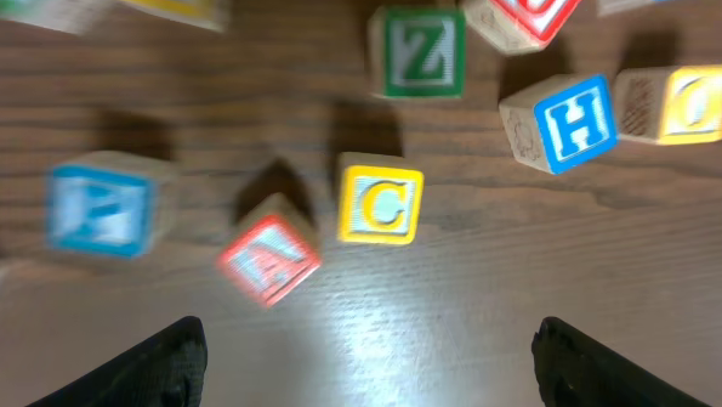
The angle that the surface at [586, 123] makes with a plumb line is 89 degrees.
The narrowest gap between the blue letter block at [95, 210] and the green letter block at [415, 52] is 8.5 centimeters.
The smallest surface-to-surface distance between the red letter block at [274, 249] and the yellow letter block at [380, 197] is 0.9 centimeters.
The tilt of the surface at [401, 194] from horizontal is 2 degrees.
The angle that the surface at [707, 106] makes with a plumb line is 88 degrees.
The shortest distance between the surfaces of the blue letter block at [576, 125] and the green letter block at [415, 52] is 3.0 centimeters.
